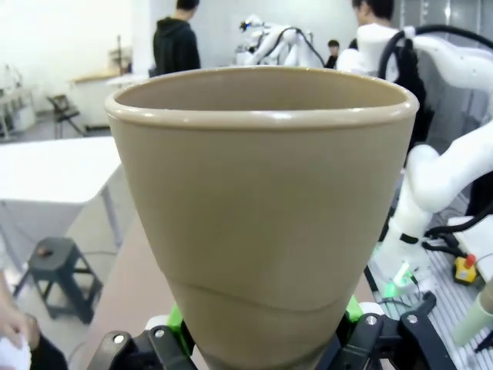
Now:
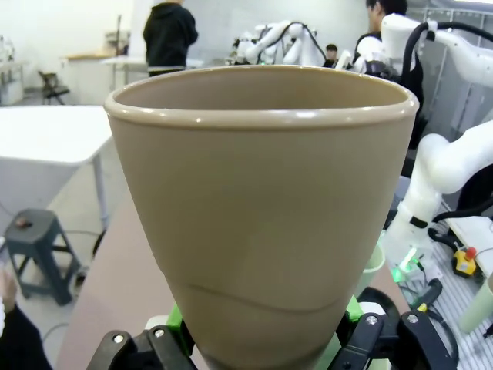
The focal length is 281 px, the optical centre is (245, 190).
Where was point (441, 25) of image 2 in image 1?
[421, 30]
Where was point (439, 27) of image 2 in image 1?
[418, 32]
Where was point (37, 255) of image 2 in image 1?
[59, 280]
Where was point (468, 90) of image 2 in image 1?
hidden
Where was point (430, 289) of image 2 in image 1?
[424, 303]
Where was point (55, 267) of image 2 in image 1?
[77, 289]
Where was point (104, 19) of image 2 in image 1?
[106, 38]
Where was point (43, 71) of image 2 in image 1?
[52, 96]
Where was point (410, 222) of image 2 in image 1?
[401, 239]
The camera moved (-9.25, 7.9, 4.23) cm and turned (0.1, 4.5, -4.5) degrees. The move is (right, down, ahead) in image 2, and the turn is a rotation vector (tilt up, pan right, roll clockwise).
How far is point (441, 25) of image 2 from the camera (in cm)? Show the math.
Match in image 1: (421, 30)
Lens distortion: too large to triangulate
Estimated depth ≈ 52.0 cm
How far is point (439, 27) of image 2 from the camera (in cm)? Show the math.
Match in image 1: (418, 32)
Lens distortion: too large to triangulate
Estimated depth ≈ 52.7 cm
